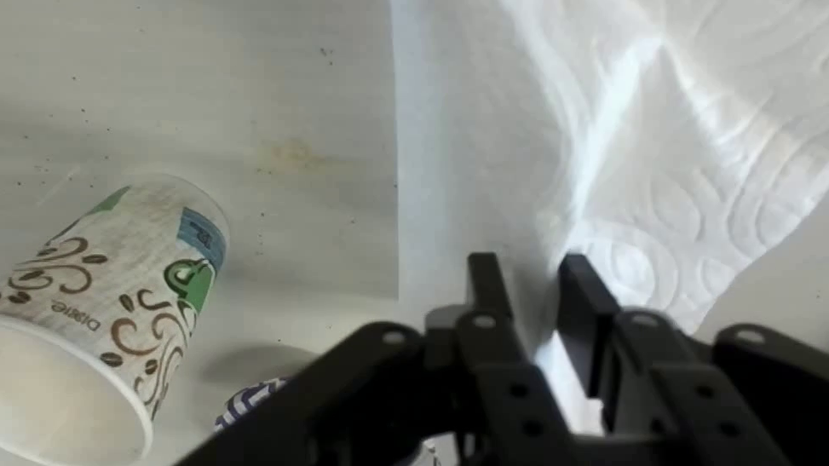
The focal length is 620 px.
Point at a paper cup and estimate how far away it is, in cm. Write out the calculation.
Location: (45, 365)
Edges: (39, 251), (154, 416)
Size in the image = sqrt((154 - 39)^2 + (416 - 251)^2) = 201 px
Physical size: about 7.8 cm
Distance from the camera = focal length * physical size / size in the image = 620 * 7.8 / 201 = 24.1 cm
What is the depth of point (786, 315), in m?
0.293
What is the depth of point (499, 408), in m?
0.094
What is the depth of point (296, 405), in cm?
10.2
